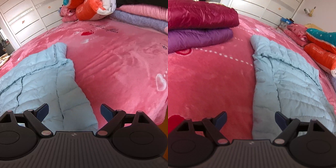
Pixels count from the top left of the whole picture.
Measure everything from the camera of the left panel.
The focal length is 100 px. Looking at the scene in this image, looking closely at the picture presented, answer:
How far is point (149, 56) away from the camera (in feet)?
0.795

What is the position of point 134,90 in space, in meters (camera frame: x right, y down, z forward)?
(0.108, 0.013, 0.187)

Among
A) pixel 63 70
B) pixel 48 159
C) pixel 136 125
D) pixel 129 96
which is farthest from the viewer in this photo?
pixel 63 70

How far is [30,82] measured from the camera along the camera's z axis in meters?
0.294

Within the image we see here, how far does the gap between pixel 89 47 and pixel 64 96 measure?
0.254 m

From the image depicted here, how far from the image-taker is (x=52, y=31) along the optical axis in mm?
994

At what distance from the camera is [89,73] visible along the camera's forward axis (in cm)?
26.5

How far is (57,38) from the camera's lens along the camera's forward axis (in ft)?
2.025

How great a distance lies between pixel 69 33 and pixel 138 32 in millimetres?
444

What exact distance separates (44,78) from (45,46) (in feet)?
1.363

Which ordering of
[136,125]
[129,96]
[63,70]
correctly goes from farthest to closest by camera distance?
[63,70], [129,96], [136,125]

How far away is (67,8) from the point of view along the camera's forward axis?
843 mm

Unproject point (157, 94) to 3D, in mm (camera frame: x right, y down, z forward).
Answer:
(157, 22, 160)

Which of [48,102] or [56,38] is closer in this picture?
[48,102]

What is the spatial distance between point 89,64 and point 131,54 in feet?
0.475

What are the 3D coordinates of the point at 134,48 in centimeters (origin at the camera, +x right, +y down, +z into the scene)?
(18.3, -12.5, 28.9)

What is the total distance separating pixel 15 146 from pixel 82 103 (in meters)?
0.157

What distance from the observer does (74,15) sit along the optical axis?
88.1 cm

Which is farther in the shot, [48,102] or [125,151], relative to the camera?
[48,102]

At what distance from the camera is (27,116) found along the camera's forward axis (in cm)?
7.1

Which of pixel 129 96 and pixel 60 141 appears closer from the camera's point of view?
pixel 60 141

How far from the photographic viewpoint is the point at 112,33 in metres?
0.428

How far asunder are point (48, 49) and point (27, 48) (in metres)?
0.652
